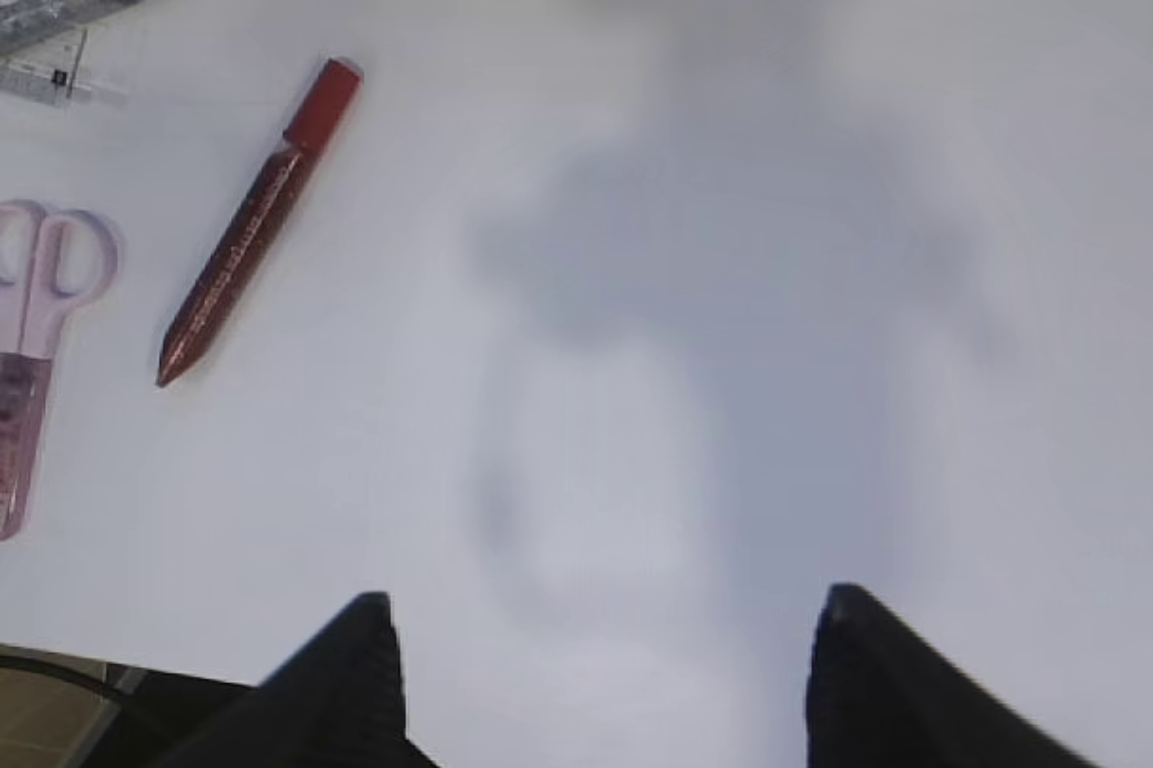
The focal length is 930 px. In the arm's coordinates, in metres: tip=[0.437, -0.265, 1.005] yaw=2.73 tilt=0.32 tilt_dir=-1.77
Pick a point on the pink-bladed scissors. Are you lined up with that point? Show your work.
Pink-bladed scissors: at (35, 302)
Spot straight below the gripper: (632, 424)
Gap right in the image ≈ -0.215 m
Gap up in the image ≈ 0.043 m
Image right, in the arm's axes = (cos(yaw), sin(yaw)) = (cos(2.73), sin(2.73)) = (-0.916, 0.400)
Image up, in the arm's axes = (-sin(yaw), cos(yaw)) = (-0.400, -0.916)
Move = gap right × image right + gap up × image up = -0.215 × (-0.916, 0.400) + 0.043 × (-0.400, -0.916) = (0.180, -0.125) m
New position = tip + move = (0.437, -0.265) + (0.180, -0.125) = (0.617, -0.390) m
Length of the move = √(0.180² + (-0.125)²) = 0.219 m
Lined up (within 0.02 m)? 0.219 ≥ 0.02, so no
